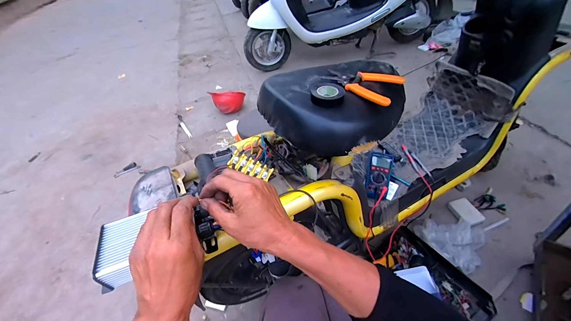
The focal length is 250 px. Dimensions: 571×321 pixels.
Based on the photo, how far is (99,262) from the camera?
1.231 feet

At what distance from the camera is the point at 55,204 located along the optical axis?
4.282ft

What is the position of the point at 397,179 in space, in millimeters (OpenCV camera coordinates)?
(331, 56, 745)

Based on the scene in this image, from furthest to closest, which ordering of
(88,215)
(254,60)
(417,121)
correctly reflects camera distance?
(254,60) > (88,215) > (417,121)

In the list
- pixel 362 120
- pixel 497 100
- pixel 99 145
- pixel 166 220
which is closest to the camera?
pixel 166 220

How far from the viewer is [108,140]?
64.56 inches

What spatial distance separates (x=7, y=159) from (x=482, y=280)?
254.0cm

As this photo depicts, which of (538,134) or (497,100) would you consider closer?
(497,100)

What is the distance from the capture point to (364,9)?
1.623m

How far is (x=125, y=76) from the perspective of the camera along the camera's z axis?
2272mm

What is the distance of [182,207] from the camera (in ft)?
1.004

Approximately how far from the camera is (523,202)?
1038 millimetres

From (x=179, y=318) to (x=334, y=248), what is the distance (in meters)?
0.206

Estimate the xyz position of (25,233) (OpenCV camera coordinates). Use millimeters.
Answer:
(-1238, 349, 1205)

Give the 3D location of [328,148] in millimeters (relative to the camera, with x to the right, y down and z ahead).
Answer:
(76, -21, 449)

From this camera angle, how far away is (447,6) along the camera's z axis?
1.698 meters

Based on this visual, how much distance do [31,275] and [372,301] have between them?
143.1 centimetres

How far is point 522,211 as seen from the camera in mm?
1013

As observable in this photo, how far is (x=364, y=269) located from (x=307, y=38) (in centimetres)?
173.9

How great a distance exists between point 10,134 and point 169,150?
4.280 ft

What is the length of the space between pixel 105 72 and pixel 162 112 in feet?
3.368

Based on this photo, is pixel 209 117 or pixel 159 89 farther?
pixel 159 89

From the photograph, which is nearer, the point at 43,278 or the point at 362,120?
the point at 362,120
